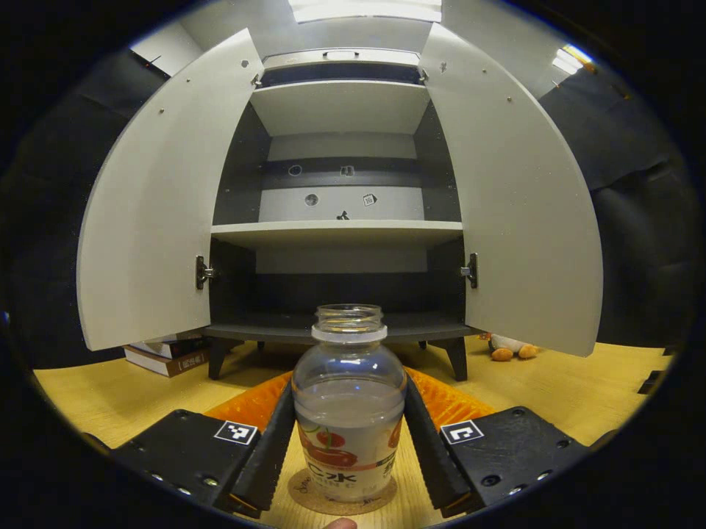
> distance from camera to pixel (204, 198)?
Approximately 32.3 cm
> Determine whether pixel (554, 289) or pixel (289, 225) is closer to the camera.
Pixel (554, 289)
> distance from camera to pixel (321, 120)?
Approximately 57.7 cm
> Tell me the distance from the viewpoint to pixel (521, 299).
Approximately 23.5 cm
